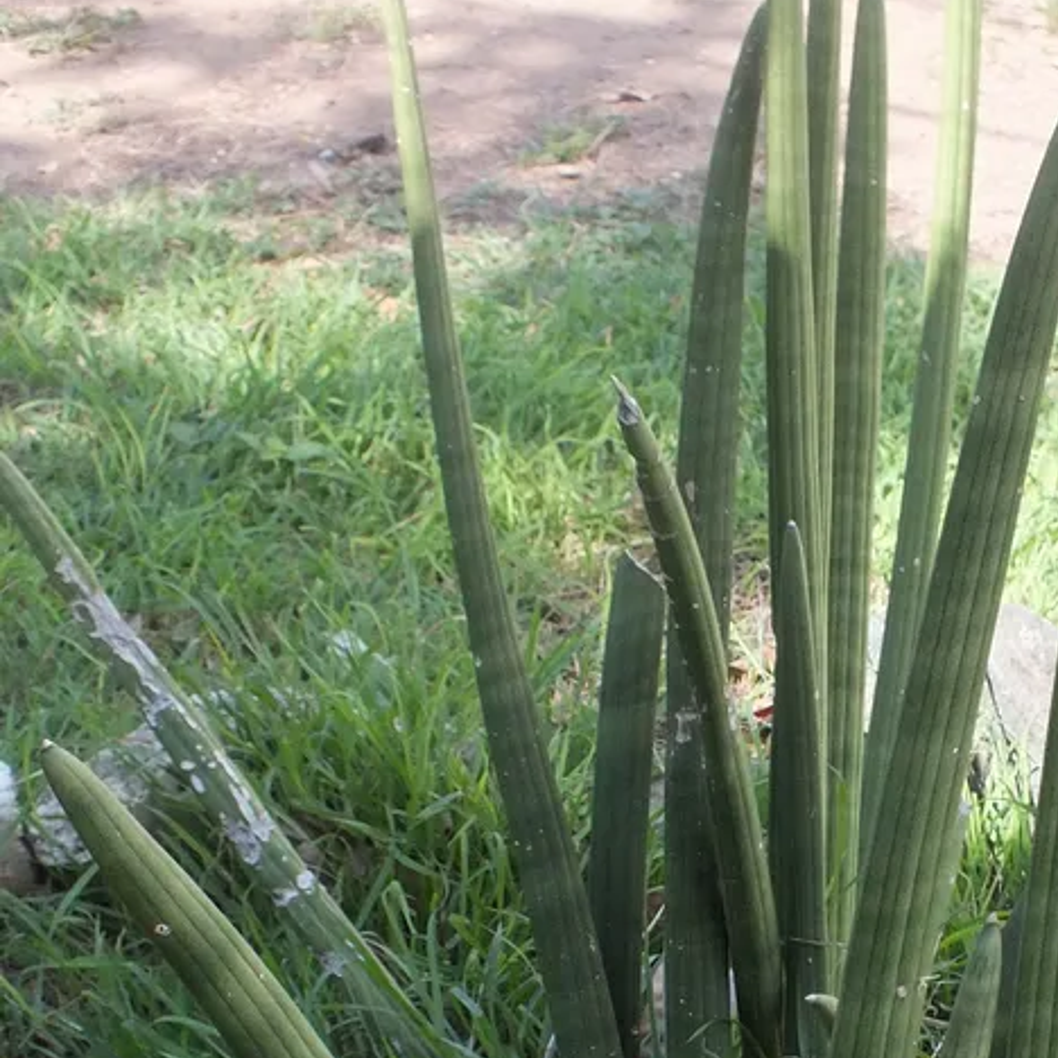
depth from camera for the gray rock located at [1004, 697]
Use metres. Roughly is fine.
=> 2.3 m
